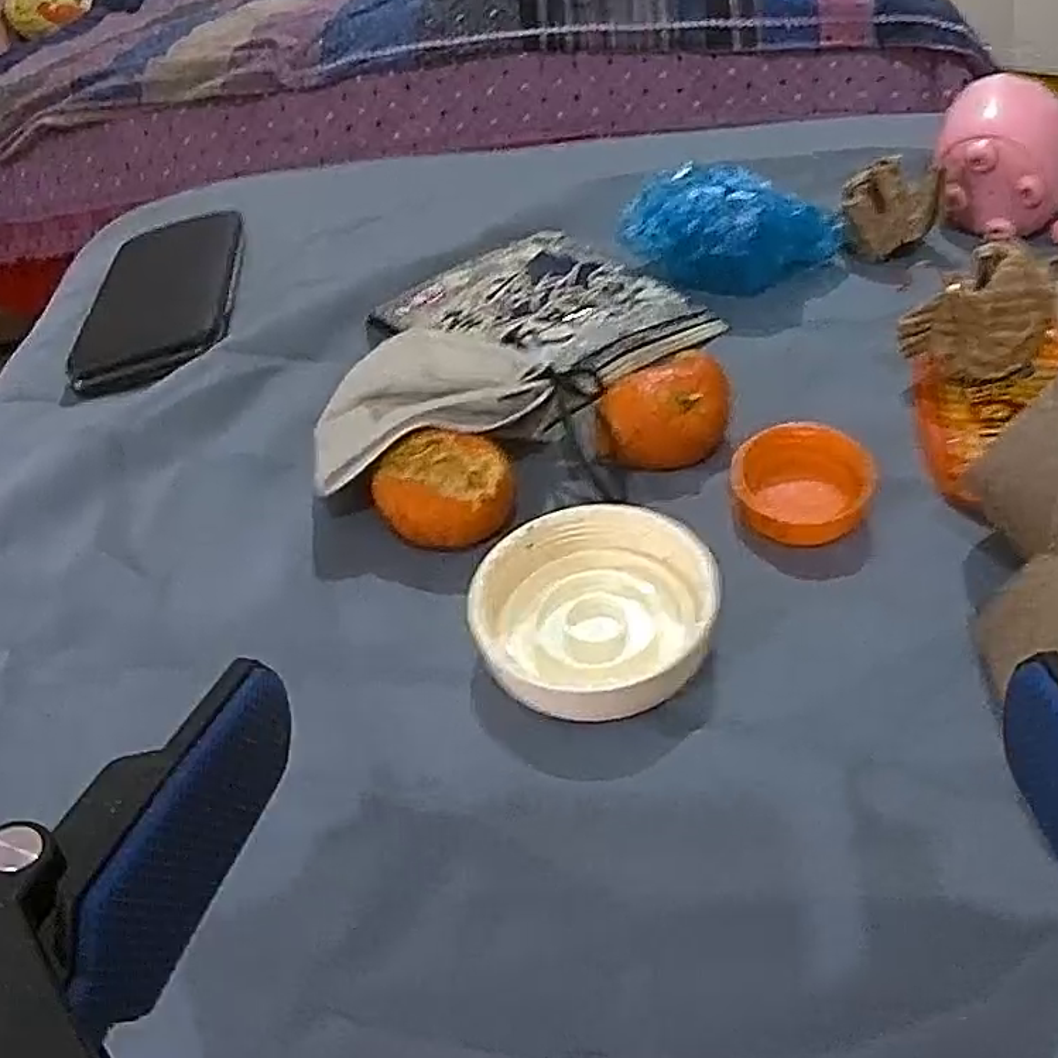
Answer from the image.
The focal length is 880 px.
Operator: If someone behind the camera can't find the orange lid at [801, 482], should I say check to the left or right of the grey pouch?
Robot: Right
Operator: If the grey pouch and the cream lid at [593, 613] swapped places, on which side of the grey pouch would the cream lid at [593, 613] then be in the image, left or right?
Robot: Left
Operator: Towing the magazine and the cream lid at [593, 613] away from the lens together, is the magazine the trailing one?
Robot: No
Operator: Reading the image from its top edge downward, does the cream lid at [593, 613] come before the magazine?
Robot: No
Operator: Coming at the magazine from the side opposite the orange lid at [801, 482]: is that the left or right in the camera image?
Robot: Left
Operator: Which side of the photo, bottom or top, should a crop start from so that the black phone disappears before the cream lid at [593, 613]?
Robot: Top
